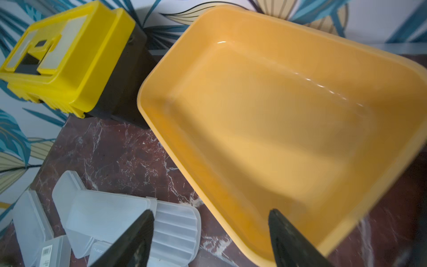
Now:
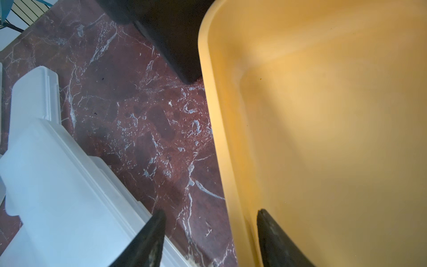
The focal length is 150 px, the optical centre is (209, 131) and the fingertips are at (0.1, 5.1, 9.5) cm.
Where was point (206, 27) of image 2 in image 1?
[139, 100]
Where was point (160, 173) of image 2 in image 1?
[152, 177]
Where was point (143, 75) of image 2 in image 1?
[125, 139]
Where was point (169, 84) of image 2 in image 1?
[139, 135]
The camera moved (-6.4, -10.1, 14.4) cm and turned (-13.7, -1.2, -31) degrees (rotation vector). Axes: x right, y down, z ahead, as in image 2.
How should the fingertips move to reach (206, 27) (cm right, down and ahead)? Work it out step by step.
Same point in image 1: (139, 100)
Lens distortion: small, but non-square pixels can throw off triangulation
Depth by eye ≈ 11.6 cm
Right of the camera ≈ -0.2 cm
Down from the camera ≈ -7.5 cm
Offset = (right, down, depth) − fingertips = (-0.2, -7.5, 11.6) − (0.1, 5.1, 9.5) = (-0.3, -12.6, 2.1) cm
Is that point where the fingertips would close? no
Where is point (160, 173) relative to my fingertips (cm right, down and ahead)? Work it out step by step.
Same point in image 1: (152, 177)
Lens distortion: small
Corrected for the turn = (152, 177) rotated by (13.7, 1.2, 31) degrees = (151, 108)
Disparity in y = 108 − 173 = -65 px
Pixels from centre = 108 − 131 = -23 px
Depth = (focal length × move down − pixels from centre × move ahead) / disparity = (150 × (-10.1) − (-23) × 14.4) / (-65) = (-1515 − (-331.2)) / (-65) = -1183.8 / (-65) = 18.2 cm
Right of the camera ≈ -6.0 cm
Down from the camera ≈ 4.7 cm
Offset = (right, down, depth) − fingertips = (-6.0, 4.7, 18.2) − (0.1, 5.1, 9.5) = (-6.1, -0.4, 8.7) cm
Is that point where the fingertips would close? no
